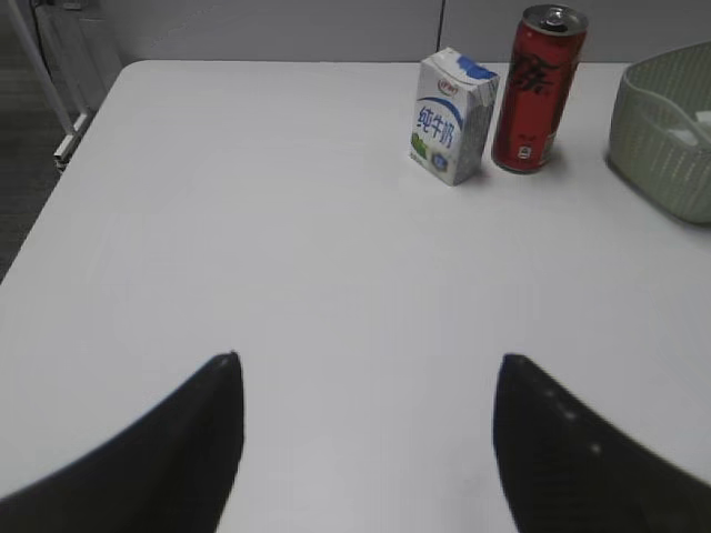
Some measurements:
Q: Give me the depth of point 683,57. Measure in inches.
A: 20.5 in
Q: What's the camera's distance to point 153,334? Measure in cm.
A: 39.3 cm
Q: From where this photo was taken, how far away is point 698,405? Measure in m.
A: 0.361 m
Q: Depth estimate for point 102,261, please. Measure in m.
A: 0.443 m
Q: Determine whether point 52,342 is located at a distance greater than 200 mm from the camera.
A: yep
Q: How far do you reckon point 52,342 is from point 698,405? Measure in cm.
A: 44.0 cm
